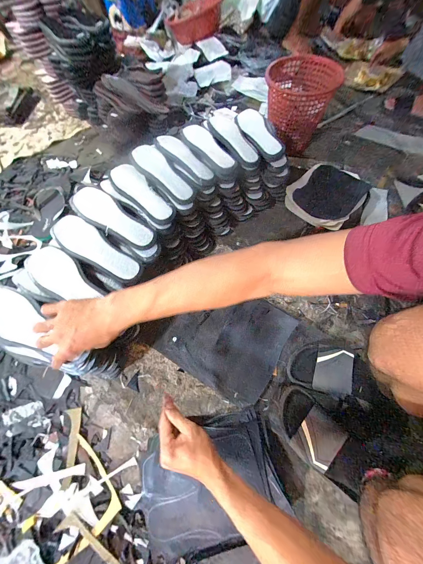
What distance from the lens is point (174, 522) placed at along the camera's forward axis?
17.53 inches

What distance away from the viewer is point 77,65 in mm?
774

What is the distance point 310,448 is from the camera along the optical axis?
455mm

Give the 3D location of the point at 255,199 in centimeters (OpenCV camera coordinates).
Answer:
(14.7, -27.2, 72.5)

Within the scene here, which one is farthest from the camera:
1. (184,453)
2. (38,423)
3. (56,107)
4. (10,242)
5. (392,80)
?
(56,107)

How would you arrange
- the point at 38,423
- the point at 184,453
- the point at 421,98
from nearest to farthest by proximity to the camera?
the point at 184,453 → the point at 38,423 → the point at 421,98

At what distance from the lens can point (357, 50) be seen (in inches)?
42.63

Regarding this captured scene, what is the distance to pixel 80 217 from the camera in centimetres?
51.1

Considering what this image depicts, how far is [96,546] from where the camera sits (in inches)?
18.16

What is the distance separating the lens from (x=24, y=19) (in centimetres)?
80.3

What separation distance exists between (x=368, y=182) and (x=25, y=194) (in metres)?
1.329

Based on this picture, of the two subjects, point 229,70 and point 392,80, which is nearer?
point 392,80

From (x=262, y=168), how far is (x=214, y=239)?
251mm

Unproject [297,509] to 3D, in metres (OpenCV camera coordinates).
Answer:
(0.177, 0.468, 0.451)

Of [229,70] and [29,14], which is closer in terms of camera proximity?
[29,14]

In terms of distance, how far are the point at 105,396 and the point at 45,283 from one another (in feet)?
1.056

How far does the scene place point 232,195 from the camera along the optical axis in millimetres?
650

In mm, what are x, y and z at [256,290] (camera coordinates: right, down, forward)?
(61, 11, 296)

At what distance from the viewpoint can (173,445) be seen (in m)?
0.345

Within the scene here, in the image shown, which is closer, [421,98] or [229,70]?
[421,98]

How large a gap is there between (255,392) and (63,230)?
1.941 feet

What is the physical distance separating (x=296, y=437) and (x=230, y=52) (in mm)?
1722

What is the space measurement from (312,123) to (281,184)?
0.312m
